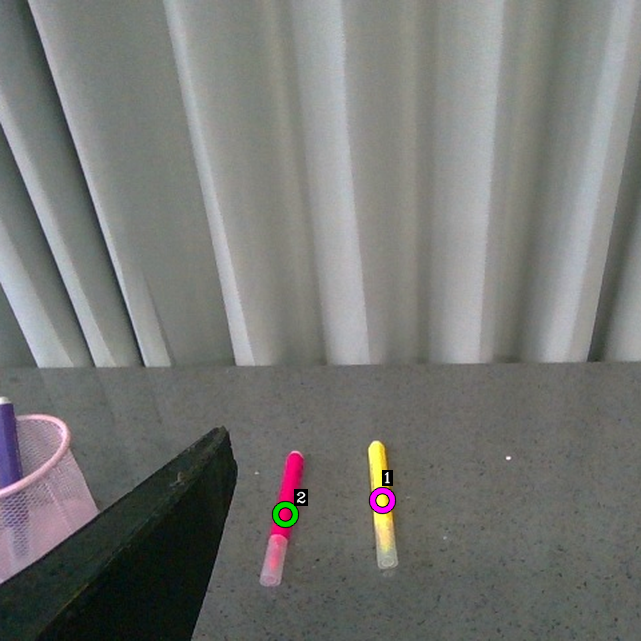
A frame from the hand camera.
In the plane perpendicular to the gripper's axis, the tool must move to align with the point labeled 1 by 2.4cm to the left and 28.8cm down.
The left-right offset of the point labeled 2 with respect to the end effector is 10.4cm to the left.
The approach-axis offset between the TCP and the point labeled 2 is 22.7cm.
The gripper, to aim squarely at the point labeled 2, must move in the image down.
